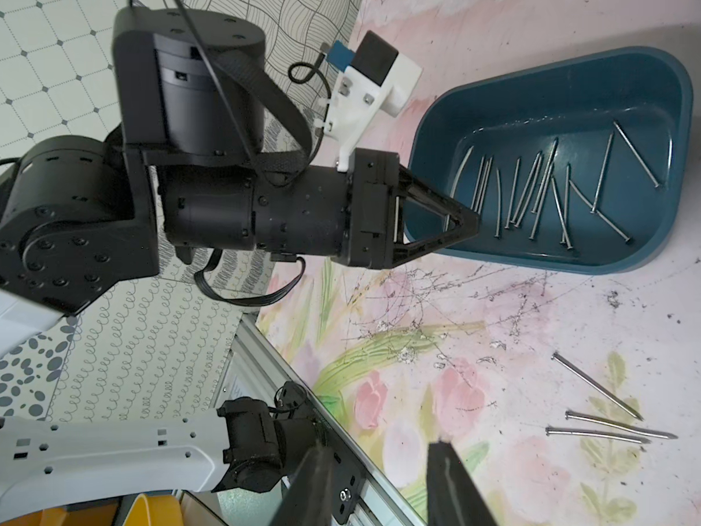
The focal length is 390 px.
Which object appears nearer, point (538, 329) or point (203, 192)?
point (203, 192)

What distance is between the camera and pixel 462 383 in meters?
0.40

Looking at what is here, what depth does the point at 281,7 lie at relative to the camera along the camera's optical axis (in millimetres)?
647

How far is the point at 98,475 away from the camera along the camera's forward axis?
0.37 metres

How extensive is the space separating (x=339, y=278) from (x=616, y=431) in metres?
0.38

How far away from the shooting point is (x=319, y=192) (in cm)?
24.1

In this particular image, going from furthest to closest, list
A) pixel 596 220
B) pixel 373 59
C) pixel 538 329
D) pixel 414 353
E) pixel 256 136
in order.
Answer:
1. pixel 414 353
2. pixel 538 329
3. pixel 596 220
4. pixel 373 59
5. pixel 256 136

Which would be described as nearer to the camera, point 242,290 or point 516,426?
point 516,426

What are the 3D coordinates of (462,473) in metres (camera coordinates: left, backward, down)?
(-0.024, -0.082, 0.041)

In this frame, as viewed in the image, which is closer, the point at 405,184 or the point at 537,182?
the point at 405,184

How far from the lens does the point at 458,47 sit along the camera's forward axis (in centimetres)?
48.5

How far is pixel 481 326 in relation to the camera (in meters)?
0.40

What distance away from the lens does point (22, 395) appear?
0.62m

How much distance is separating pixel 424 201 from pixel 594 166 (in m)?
0.19

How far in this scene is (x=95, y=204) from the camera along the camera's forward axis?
0.20 metres

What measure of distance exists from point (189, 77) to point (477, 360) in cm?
34.3

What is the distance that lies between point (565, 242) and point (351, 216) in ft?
0.73

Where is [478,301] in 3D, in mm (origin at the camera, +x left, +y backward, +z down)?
(-136, -405, 38)

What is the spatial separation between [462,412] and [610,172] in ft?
0.84

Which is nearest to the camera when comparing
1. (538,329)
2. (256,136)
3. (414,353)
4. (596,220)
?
(256,136)

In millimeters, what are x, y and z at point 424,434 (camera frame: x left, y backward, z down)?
(-82, -429, 174)

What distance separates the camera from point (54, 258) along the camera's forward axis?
0.20 metres

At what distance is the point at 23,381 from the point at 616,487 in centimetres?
75.4
